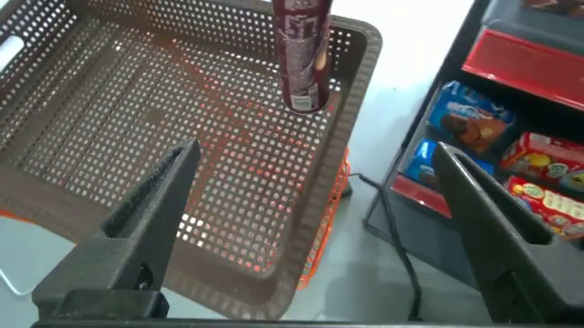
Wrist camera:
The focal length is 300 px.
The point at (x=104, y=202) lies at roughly 40.1 cm from the camera.
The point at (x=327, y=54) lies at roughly 33.3 cm from the camera.
